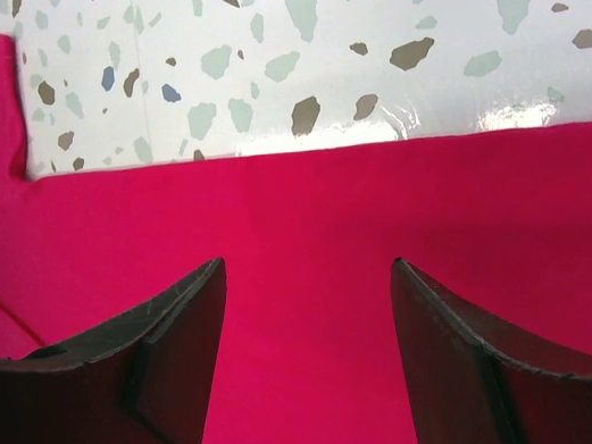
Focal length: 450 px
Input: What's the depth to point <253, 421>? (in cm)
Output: 26.5 cm
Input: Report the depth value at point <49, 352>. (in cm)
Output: 7.5 cm
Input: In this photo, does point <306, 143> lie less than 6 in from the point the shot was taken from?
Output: nope
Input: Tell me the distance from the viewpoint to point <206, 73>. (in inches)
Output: 9.6 in
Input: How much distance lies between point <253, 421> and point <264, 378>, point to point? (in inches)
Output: 1.2 in
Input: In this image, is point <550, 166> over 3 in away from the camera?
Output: yep
